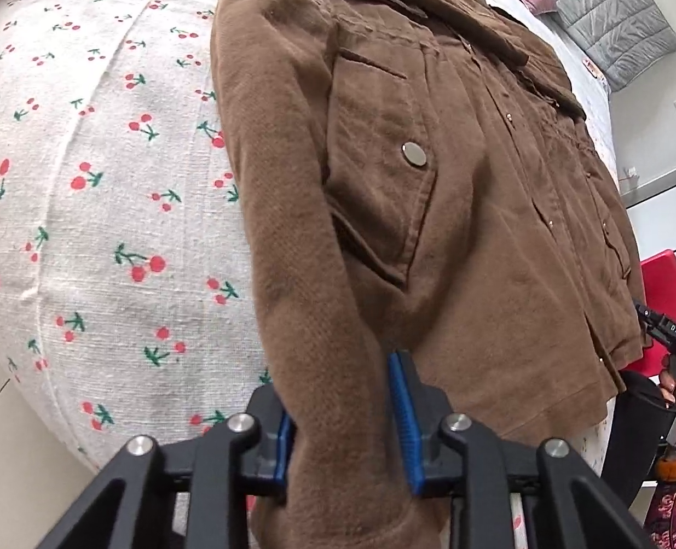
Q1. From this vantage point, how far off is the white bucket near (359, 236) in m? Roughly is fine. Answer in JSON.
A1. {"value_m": null}

Q2. Find the large brown jacket. Give the pixel, then the depth in m. Answer in JSON.
A2. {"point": [443, 196], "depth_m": 0.16}

Q3. Answer this for the image: pixel (508, 10) closer to the camera than pixel (85, 364)? Answer in JSON.
A3. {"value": false}

Q4. What depth does the camera see pixel (332, 401) at in m? Roughly is fine. Answer in JSON.
A4. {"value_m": 0.08}

